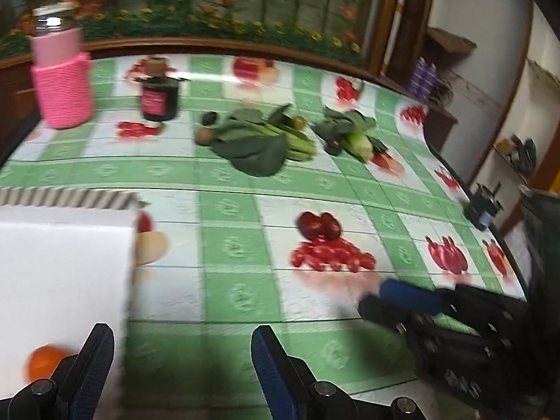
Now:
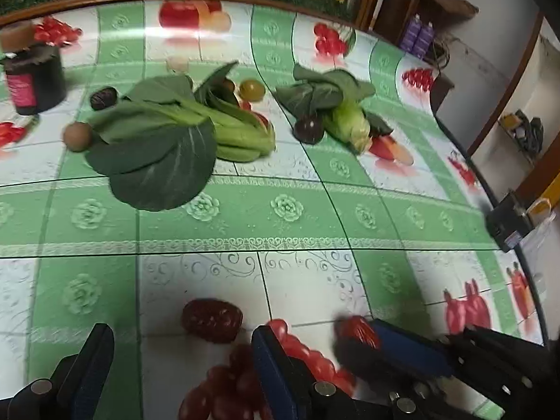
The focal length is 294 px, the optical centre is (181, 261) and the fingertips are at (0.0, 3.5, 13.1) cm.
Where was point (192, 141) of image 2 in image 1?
[276, 144]
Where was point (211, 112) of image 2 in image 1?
[282, 131]
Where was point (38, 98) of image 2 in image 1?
[167, 110]
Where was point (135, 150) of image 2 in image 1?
[243, 146]
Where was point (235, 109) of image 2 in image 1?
[293, 130]
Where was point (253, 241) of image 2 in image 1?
[311, 195]
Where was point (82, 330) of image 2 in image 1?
[231, 221]
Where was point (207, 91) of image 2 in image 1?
[276, 119]
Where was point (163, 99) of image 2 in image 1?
[256, 121]
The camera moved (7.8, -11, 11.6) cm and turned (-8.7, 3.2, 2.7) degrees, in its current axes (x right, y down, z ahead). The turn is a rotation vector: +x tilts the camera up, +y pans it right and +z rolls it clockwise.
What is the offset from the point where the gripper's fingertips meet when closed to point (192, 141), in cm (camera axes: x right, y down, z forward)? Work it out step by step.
In image 1: (276, 144)
Lens distortion: too large to triangulate
Depth by eye ≈ 16.8 cm
Right of the camera ≈ 0.7 cm
Down from the camera ≈ -7.3 cm
Offset = (right, down, depth) − fingertips = (0.7, -7.3, 16.8) − (0.0, 3.5, 13.1) = (0.7, -10.8, 3.7) cm
Is that point where the fingertips would close? no
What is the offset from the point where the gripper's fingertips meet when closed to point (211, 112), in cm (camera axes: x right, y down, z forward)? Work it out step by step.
In image 1: (282, 131)
Lens distortion: too large to triangulate
Depth by eye ≈ 18.3 cm
Right of the camera ≈ 2.1 cm
Down from the camera ≈ -10.3 cm
Offset = (right, down, depth) − fingertips = (2.1, -10.3, 18.3) − (0.0, 3.5, 13.1) = (2.1, -13.8, 5.2) cm
Is that point where the fingertips would close? no
